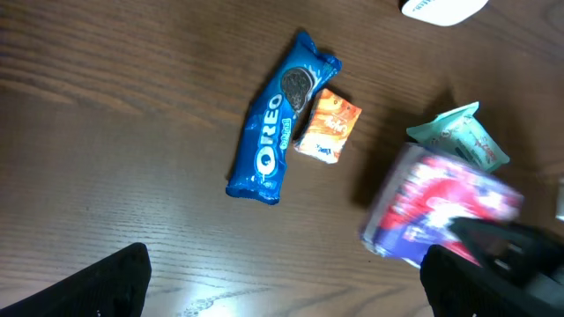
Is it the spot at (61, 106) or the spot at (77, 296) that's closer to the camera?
spot at (77, 296)
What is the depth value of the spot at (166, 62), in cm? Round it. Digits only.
29
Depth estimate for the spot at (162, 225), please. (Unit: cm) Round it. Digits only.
31
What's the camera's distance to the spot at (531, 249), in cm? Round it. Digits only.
27
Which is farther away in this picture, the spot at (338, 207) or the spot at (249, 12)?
spot at (338, 207)
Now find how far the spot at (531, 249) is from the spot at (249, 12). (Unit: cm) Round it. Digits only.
37
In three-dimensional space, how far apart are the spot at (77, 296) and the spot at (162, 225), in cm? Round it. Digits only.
26
